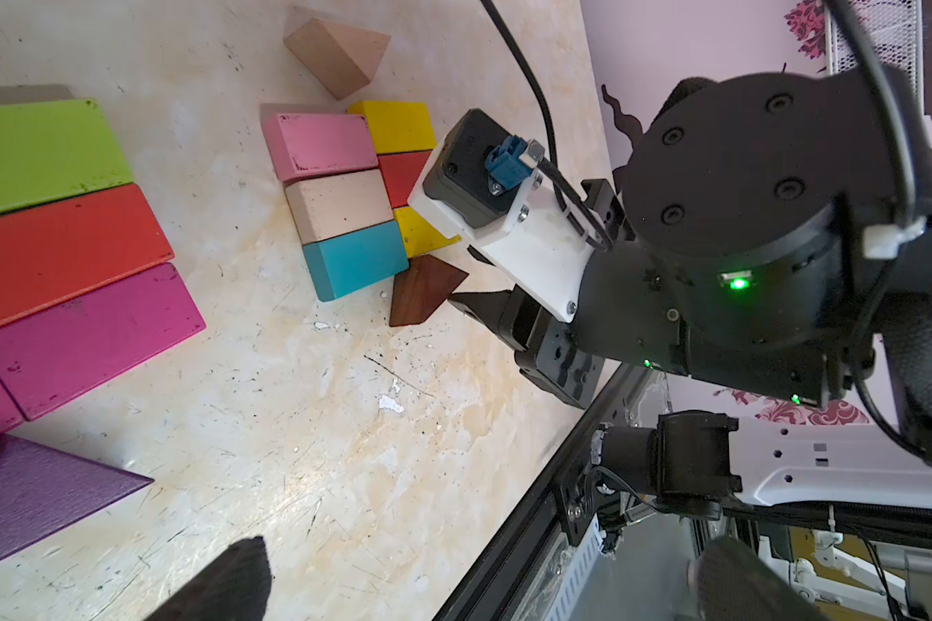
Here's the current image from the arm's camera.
Laterally, the purple triangle located at x=6, y=510 lies away from the gripper tips by 13 cm left.
For the TCP to aim directly at the loose tan triangle located at x=340, y=56, the required in-plane correction is 7 cm left and 9 cm up.
